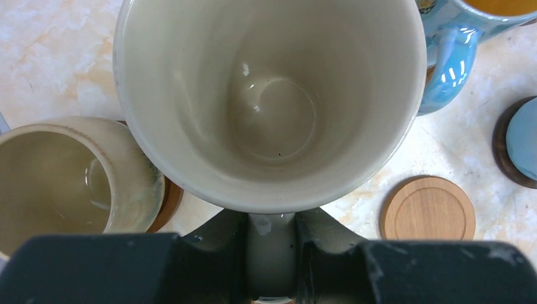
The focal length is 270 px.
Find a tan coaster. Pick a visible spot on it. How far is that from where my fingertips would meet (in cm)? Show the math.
Where the fingertips would meet: at (273, 187), depth ≈ 14.9 cm
Tan coaster: at (427, 211), depth ≈ 25.7 cm
Forward = object depth - fingertip depth = 25.7 - 14.9 = 10.8 cm
Right of the fingertips ≈ 14.6 cm
Down from the fingertips ≈ 3.7 cm
Total distance = sqrt(forward^2 + right^2 + down^2) = sqrt(10.8^2 + 14.6^2 + 3.7^2) = 18.5 cm
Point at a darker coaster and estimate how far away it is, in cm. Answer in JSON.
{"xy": [504, 163], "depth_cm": 25.7}
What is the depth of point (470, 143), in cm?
26.3
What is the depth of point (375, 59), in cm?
9.6
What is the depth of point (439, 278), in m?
0.031
